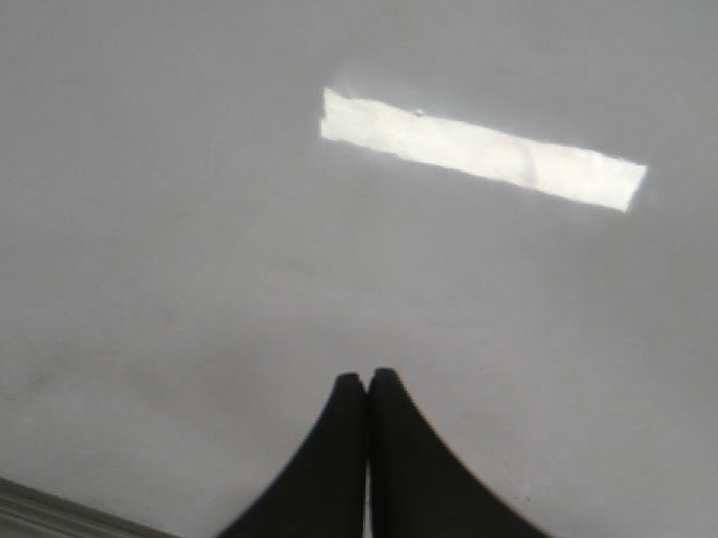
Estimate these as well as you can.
From the viewpoint of this photo, the point at (396, 233) is 0.201 m away.
The point at (231, 20) has a depth from the camera of 0.223 m.
The point at (207, 126) lies at roughly 0.212 m from the camera.
Of the pair the point at (281, 34) and the point at (79, 431), the one farther out is the point at (281, 34).
